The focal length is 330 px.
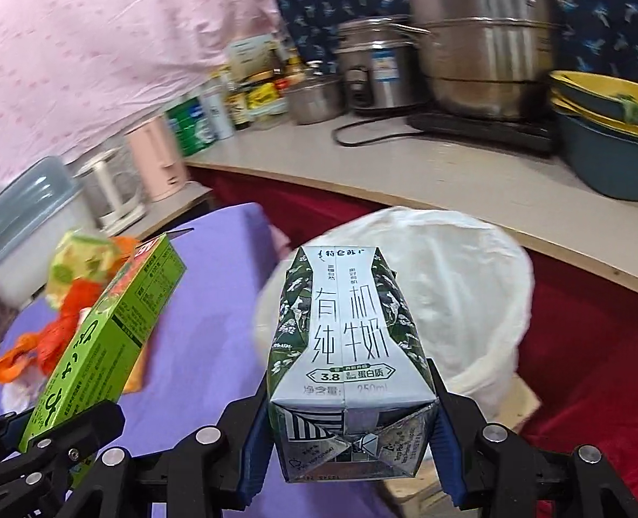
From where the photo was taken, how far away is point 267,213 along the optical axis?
941 mm

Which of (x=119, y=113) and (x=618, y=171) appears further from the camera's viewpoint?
(x=119, y=113)

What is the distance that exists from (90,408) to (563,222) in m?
0.413

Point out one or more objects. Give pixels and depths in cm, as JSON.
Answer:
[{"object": "white bag", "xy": [462, 298], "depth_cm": 35.5}, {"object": "green milk carton", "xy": [349, 336], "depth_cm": 10.4}, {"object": "green box", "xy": [106, 336], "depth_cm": 13.3}, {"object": "counter", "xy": [538, 206], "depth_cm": 31.9}]

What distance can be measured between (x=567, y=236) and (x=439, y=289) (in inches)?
6.56

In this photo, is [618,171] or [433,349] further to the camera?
[433,349]

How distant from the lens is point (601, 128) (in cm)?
25.3

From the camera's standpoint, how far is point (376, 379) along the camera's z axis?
0.284 ft

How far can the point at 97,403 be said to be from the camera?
0.377 feet

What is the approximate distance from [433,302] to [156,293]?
13.06 inches

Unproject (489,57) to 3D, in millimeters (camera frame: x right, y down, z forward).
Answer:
(244, -311, 386)

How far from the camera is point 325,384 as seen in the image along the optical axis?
0.085 metres

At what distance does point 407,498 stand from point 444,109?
24.69 inches

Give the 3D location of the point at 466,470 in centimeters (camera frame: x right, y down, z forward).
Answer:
(3.3, 4.8, 5.9)

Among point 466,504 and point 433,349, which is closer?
point 466,504

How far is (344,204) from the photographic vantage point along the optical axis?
1.824 ft

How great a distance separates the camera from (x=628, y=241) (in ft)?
0.769

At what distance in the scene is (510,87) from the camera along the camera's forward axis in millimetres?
407
